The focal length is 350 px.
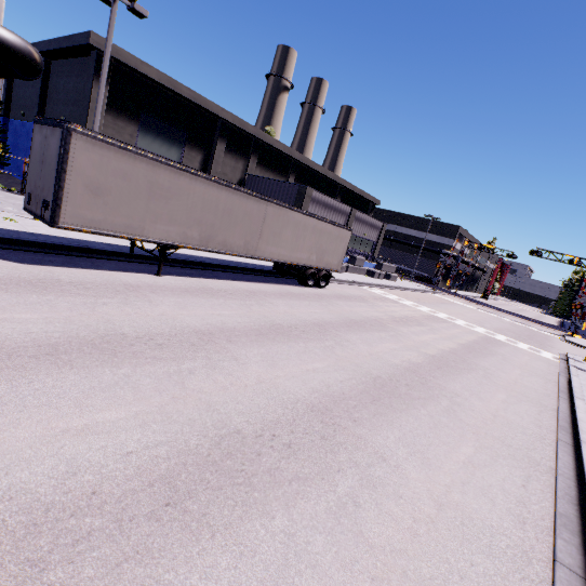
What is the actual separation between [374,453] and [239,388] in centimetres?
267

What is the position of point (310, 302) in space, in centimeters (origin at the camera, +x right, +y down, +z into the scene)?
(90, 44, 1636)

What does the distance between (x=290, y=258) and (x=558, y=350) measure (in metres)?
22.0

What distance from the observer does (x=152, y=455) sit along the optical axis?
433 centimetres

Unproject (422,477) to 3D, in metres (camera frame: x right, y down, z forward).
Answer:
(2.05, 2.91, 5.26)

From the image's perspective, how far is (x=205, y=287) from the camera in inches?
533

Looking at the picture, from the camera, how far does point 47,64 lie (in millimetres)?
29744

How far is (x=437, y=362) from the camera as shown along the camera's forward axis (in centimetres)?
1207

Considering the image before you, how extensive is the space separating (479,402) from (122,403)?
8.79 metres

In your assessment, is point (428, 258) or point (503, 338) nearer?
point (503, 338)

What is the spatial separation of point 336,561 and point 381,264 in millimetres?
38986

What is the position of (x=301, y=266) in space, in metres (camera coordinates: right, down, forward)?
(0.51, -1.43, 18.85)

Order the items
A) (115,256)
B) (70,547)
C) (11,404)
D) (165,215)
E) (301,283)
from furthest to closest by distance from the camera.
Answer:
1. (301,283)
2. (115,256)
3. (165,215)
4. (11,404)
5. (70,547)

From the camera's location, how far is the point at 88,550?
10.0 feet

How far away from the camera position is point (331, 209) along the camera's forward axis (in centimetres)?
3397

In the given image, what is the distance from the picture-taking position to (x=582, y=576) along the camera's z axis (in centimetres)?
398

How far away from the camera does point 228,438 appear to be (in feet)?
16.4

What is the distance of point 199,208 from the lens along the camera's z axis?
13233 millimetres

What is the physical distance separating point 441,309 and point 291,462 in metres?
27.5

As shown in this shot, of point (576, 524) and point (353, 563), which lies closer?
point (353, 563)

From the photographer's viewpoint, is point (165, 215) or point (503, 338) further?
point (503, 338)

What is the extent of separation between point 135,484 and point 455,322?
78.1 ft

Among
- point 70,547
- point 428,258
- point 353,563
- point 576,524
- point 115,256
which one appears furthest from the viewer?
point 428,258
